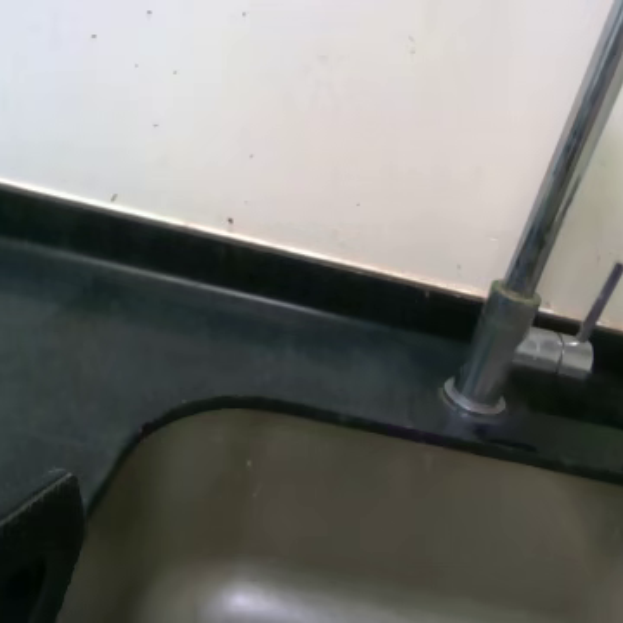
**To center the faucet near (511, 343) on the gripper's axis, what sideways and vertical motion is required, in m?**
It's 0.103 meters to the right and 0.130 meters down.

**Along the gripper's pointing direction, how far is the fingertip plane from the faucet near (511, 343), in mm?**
Approximately 277 millimeters.

